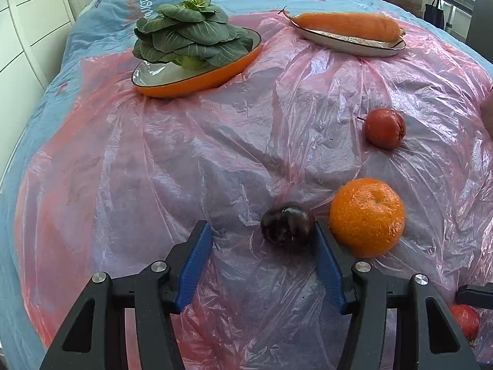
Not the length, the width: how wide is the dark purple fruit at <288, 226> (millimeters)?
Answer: 28
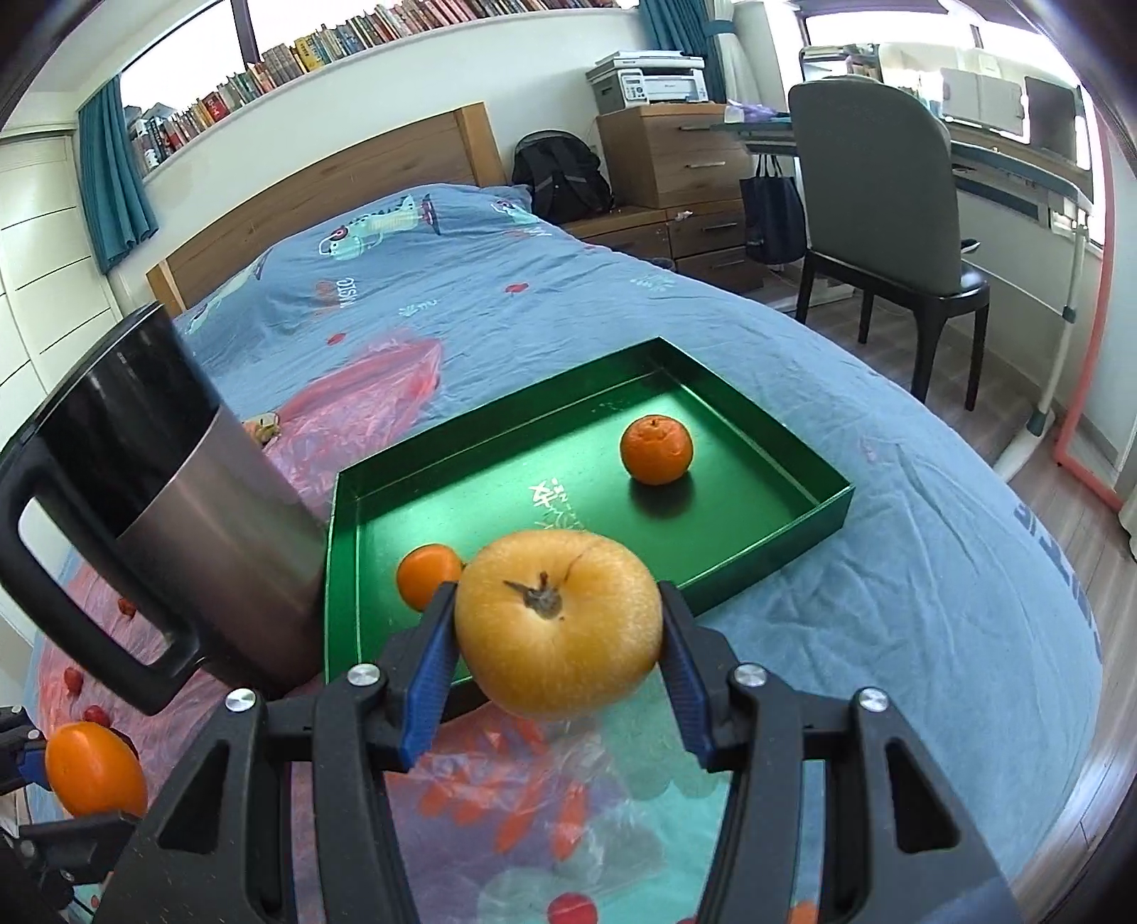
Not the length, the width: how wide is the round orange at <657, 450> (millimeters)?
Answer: 45
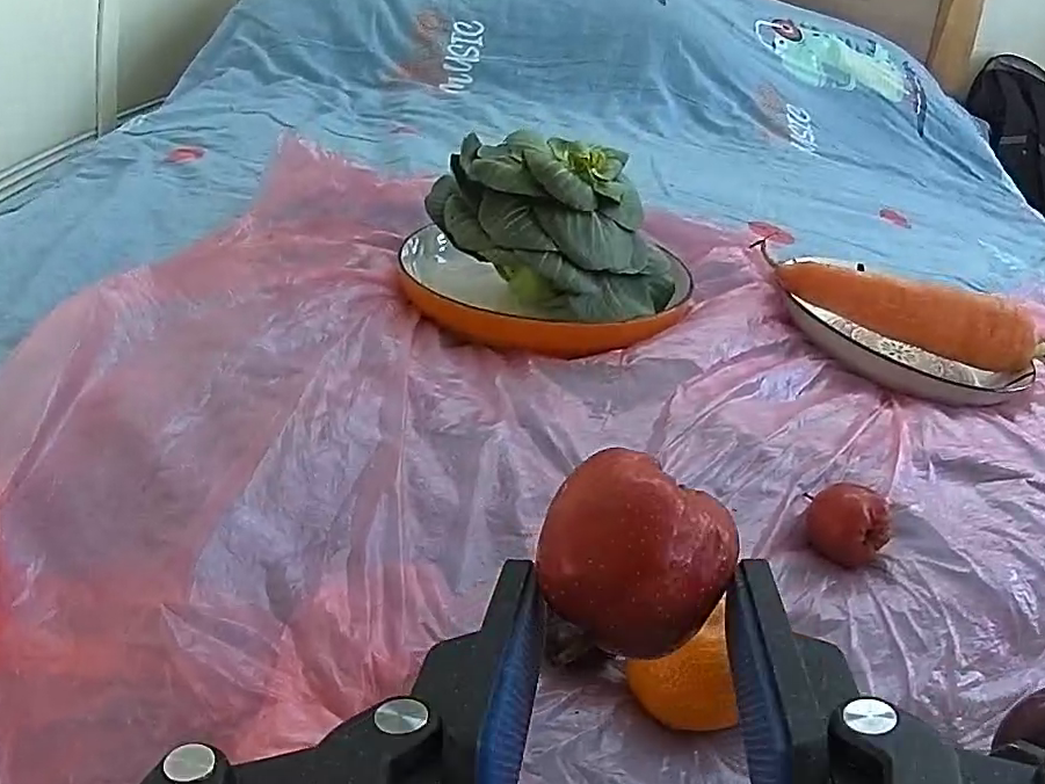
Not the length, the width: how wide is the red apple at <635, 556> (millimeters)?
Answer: 31
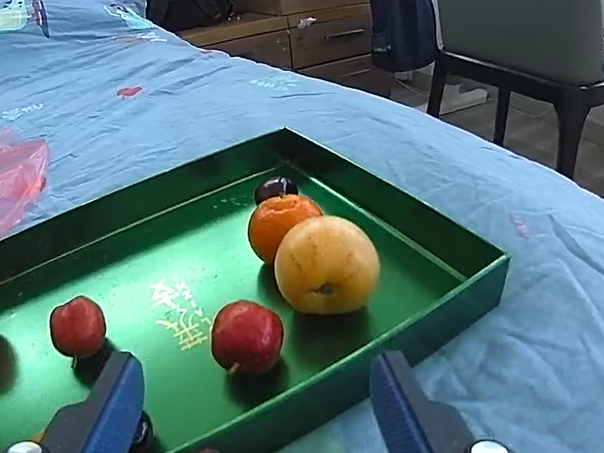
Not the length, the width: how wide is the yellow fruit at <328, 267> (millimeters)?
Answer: 52
